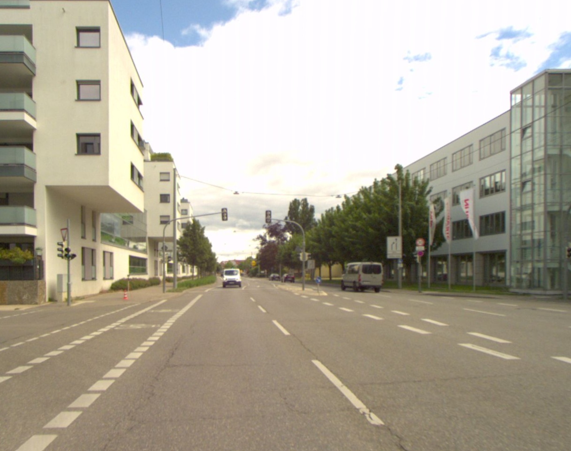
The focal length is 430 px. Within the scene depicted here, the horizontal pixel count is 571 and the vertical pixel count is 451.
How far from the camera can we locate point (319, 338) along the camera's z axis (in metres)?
9.30

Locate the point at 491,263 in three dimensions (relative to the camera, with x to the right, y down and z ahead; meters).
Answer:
(19.08, 3.94, 43.59)

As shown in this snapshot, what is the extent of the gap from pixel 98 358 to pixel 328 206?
68017mm

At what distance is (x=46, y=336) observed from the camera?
420 inches

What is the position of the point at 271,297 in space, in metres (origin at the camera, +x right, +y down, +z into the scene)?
(-0.89, 3.85, 22.45)

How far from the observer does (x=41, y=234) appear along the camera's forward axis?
2129cm

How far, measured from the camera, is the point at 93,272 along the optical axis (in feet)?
96.7

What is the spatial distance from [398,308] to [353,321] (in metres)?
4.49

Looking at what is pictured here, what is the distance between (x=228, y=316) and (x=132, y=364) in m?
6.65

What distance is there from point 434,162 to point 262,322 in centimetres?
4725

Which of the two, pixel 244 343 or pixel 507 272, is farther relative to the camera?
pixel 507 272

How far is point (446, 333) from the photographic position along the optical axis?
987cm

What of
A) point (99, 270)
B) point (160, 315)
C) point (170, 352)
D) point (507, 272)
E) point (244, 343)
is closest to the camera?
point (170, 352)

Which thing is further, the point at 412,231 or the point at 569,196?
the point at 412,231

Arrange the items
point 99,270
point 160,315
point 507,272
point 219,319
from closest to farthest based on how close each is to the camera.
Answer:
1. point 219,319
2. point 160,315
3. point 99,270
4. point 507,272

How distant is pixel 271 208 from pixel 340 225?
2623cm

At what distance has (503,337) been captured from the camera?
9.34 meters

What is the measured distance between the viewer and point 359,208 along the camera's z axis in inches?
2014

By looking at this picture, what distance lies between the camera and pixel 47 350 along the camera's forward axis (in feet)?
28.3

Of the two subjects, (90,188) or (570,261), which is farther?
(570,261)

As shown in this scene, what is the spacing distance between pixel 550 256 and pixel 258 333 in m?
26.5

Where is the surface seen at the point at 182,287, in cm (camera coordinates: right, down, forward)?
(-948, 565, 3716)

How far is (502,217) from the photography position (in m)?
45.4
